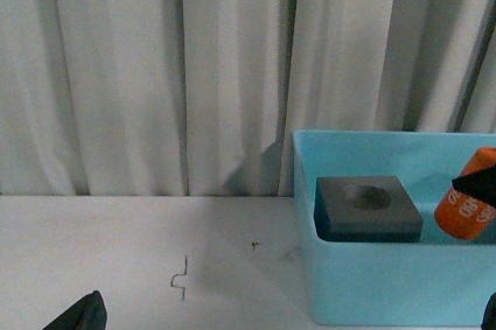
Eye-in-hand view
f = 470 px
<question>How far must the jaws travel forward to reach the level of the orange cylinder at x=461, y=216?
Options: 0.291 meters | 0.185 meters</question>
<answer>0.291 meters</answer>
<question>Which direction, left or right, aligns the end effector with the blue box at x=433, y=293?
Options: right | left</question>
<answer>right</answer>
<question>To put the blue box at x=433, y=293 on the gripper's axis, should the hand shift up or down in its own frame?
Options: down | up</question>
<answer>down</answer>
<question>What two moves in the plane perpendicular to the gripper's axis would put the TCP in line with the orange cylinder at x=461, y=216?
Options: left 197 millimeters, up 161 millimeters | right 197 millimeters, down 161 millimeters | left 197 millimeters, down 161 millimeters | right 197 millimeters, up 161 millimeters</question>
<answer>right 197 millimeters, down 161 millimeters</answer>
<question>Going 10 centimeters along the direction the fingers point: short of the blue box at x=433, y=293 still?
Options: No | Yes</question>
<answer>Yes</answer>
